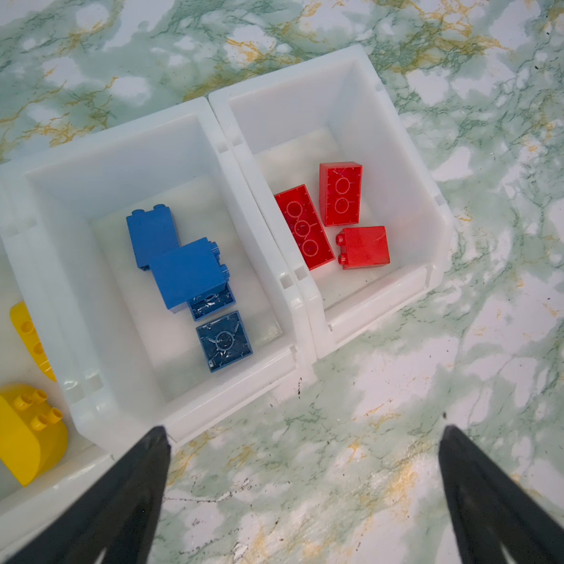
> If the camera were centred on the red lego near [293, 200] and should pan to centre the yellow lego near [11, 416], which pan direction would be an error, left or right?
right
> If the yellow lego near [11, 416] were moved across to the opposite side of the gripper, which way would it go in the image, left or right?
right
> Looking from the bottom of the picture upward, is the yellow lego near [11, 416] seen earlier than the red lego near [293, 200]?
yes
